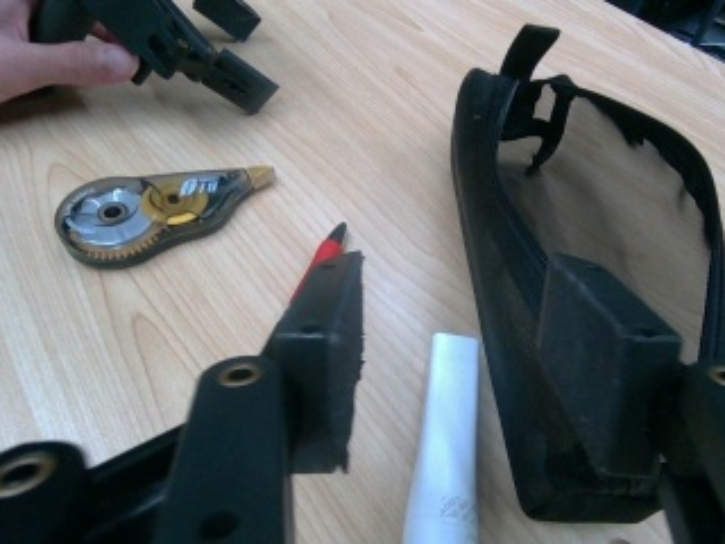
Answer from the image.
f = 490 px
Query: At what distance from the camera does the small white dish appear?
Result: No small white dish in view.
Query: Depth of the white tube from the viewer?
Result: 18 cm.
